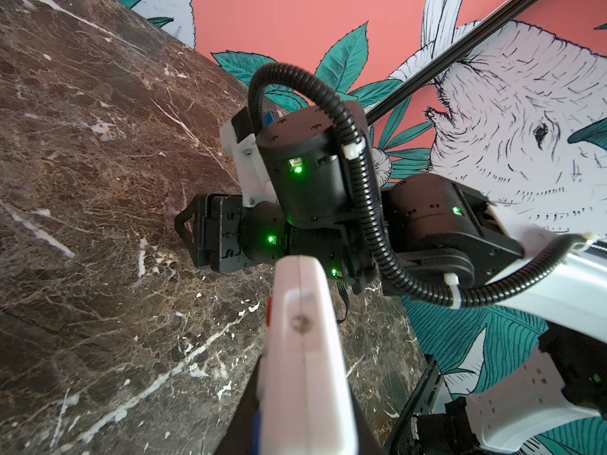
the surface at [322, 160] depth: 5.5 inches
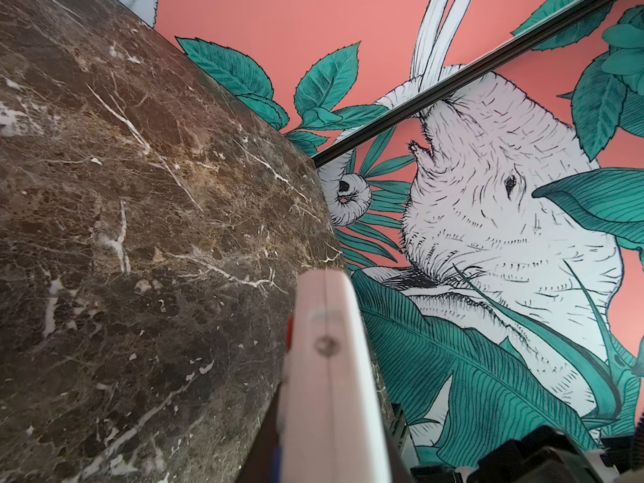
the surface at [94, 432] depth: 8.3 inches
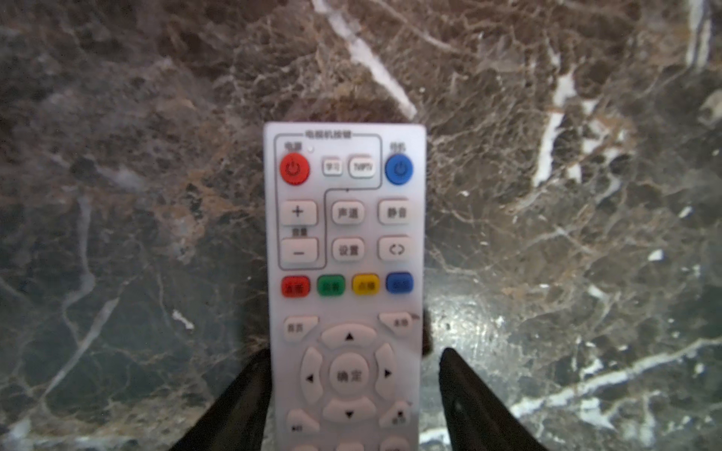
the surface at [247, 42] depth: 3.3 inches
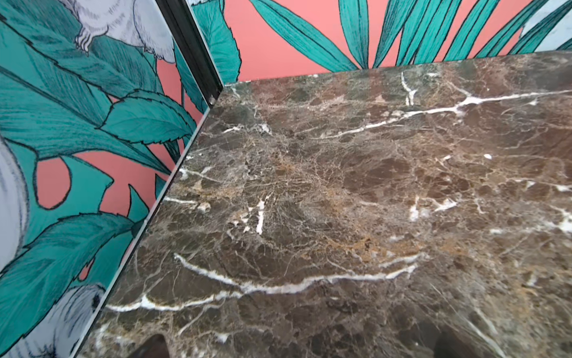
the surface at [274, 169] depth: 12.7 inches
